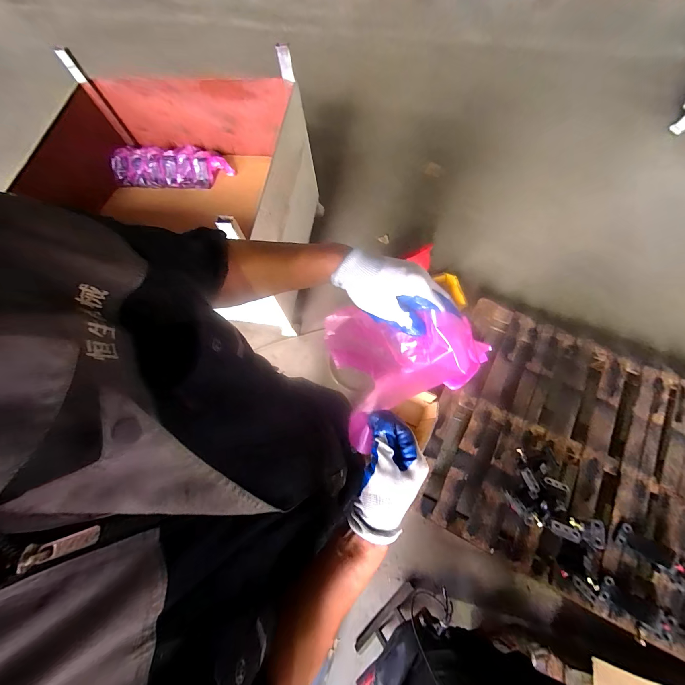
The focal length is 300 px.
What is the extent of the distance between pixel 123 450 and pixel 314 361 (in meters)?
1.47

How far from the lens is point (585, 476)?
115.9cm

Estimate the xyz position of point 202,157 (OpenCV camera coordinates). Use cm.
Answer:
(-67.8, -89.7, 144.9)

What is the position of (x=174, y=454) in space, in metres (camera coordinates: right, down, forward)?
(-0.114, 0.076, 0.203)

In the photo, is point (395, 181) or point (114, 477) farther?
point (395, 181)

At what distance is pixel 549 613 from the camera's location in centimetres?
108.8

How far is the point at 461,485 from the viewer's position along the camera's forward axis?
1.18 meters

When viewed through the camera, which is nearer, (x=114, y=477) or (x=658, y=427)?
(x=114, y=477)

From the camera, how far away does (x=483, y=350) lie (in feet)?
4.32

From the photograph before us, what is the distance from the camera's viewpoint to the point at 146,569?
17.7cm

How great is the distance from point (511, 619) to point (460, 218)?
6.393 feet

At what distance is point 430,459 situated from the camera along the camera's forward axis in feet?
3.95

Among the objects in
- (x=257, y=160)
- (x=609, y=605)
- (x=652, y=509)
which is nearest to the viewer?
(x=609, y=605)

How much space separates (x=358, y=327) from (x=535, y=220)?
69.61 inches

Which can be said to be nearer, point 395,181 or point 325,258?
point 325,258

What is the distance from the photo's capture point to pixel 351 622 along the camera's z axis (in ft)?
3.85

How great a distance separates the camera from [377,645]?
111.5 centimetres

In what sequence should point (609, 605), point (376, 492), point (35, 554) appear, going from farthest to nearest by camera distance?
1. point (609, 605)
2. point (376, 492)
3. point (35, 554)

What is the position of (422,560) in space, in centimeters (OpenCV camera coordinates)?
(32.8, 89.2, 122.1)

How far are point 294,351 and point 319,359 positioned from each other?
0.469ft

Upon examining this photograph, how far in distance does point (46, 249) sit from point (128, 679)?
0.879 feet

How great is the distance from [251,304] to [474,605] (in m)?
1.55

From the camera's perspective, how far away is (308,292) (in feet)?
4.99
